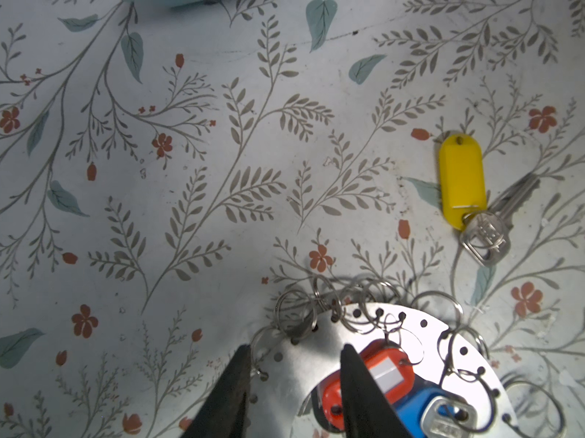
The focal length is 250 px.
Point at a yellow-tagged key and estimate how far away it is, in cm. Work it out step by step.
Pixel: (463, 189)
Endpoints: (457, 134), (465, 214)
Size in the image = √((465 - 457)² + (214 - 134)²) = 80 px
True size ≈ 4.1 cm
Depth = focal length × true size / size in the image = 250 × 4.1 / 80 = 12.8 cm
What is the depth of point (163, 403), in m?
0.137
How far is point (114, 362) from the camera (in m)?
0.141
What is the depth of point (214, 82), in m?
0.150
